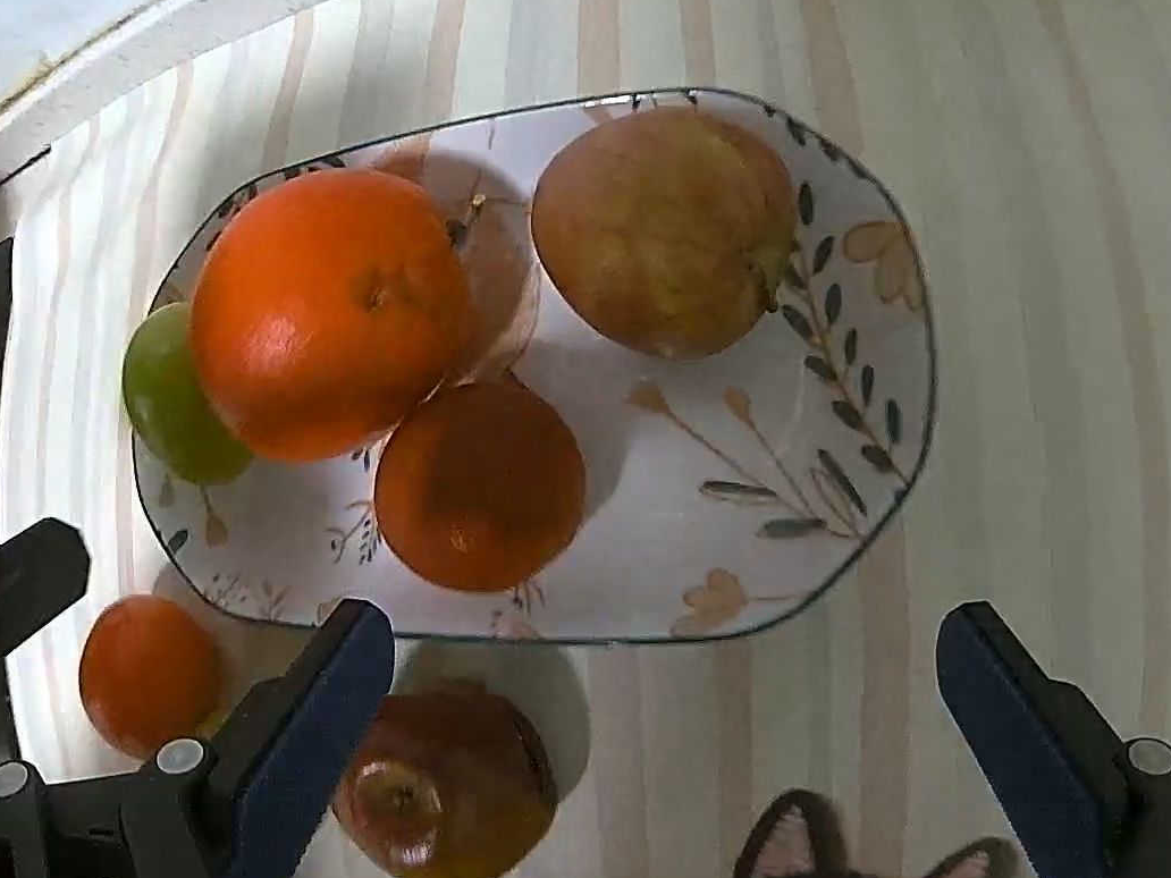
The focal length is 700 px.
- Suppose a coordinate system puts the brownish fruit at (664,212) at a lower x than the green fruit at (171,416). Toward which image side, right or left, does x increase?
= left
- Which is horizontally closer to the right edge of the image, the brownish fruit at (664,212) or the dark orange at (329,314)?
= the brownish fruit
